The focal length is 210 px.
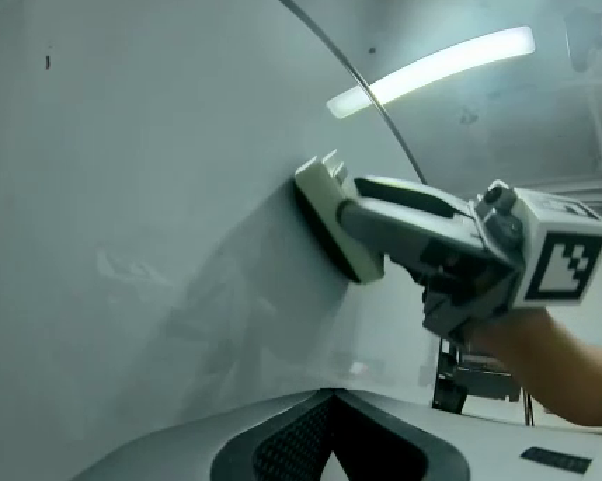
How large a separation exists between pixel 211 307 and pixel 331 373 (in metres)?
0.126

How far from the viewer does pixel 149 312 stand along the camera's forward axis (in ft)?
0.297

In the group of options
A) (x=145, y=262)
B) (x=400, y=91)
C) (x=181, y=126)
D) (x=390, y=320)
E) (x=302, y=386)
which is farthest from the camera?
(x=400, y=91)

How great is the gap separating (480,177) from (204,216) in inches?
100.78

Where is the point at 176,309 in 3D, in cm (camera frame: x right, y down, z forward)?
(-6.5, 3.3, 9.9)

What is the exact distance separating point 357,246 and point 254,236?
7.6cm

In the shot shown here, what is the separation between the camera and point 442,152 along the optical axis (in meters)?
1.718

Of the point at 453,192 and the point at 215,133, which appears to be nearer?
the point at 215,133

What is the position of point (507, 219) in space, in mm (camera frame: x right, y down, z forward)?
(142, -22, 110)

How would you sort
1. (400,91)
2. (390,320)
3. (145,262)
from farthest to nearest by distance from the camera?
(400,91) > (390,320) > (145,262)

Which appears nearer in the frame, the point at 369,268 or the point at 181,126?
the point at 181,126

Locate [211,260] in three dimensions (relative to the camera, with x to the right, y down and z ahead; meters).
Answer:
(-0.051, 0.010, 0.118)

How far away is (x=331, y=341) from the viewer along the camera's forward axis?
173 millimetres

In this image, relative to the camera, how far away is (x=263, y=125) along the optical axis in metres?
0.160

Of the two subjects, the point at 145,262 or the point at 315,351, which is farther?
the point at 315,351

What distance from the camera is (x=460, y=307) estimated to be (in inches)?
4.67

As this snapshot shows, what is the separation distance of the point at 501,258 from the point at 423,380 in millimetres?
426

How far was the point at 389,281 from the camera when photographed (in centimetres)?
27.0

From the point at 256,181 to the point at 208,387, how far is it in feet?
0.437

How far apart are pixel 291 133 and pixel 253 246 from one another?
105 millimetres

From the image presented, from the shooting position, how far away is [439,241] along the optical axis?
112 mm

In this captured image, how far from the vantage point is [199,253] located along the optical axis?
0.114m

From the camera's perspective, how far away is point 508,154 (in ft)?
4.615
